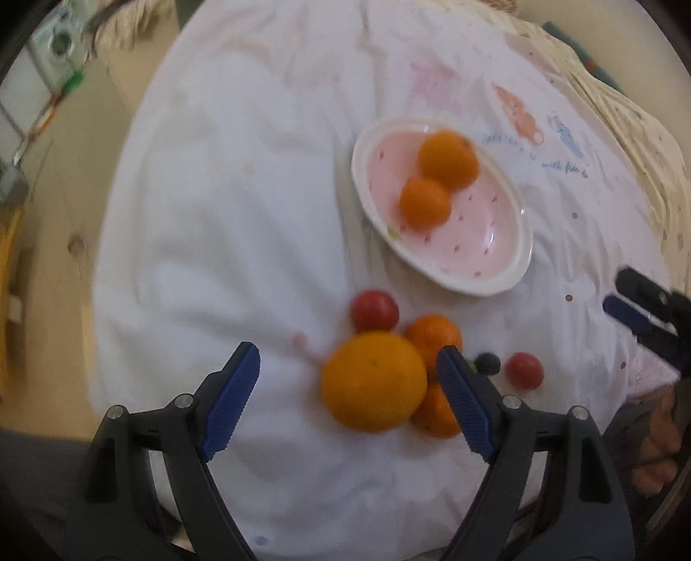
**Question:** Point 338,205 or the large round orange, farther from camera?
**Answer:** Point 338,205.

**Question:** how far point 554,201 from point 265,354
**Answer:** 0.391 m.

